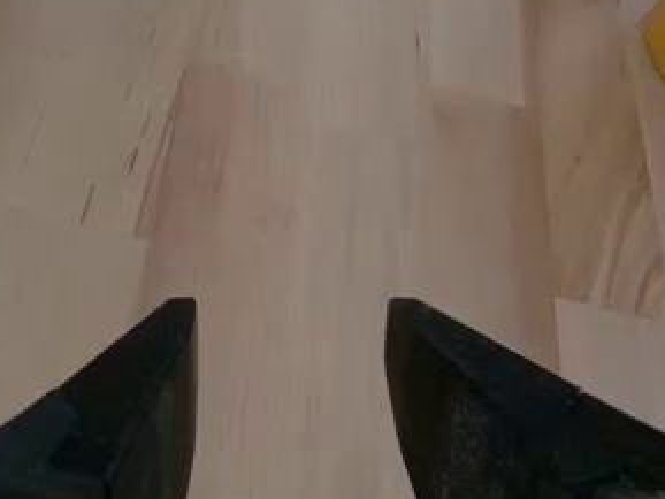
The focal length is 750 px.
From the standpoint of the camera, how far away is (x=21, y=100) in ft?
0.754

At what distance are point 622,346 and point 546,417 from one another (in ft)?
0.682

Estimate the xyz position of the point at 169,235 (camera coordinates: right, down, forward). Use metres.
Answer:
(-0.051, -0.004, 0.228)

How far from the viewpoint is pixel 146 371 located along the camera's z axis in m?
0.078

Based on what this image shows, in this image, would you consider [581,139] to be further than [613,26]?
No

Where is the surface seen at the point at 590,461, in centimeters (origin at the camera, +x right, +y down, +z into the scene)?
(2.1, 1.8, 6.6)

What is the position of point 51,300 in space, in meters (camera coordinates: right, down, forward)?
(-0.081, 0.015, 0.207)

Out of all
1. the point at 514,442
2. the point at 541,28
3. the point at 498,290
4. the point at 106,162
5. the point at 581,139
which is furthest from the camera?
the point at 541,28

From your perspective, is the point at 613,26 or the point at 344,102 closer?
the point at 344,102

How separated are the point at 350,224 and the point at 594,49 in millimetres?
152

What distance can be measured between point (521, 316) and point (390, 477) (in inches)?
2.91

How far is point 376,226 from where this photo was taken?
0.834 feet

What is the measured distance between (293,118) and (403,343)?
174 millimetres

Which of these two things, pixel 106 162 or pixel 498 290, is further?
pixel 498 290

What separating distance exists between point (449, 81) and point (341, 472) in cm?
15.6

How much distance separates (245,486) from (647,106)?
0.755ft

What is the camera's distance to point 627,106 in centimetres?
32.0

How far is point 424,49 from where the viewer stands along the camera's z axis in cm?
29.7

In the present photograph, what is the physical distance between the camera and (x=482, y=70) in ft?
0.992

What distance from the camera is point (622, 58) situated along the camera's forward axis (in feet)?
1.092

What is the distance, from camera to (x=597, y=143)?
30.6 centimetres

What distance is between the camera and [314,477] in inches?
8.38

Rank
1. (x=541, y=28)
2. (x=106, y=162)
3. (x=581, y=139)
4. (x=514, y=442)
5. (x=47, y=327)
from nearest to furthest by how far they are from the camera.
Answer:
1. (x=514, y=442)
2. (x=47, y=327)
3. (x=106, y=162)
4. (x=581, y=139)
5. (x=541, y=28)
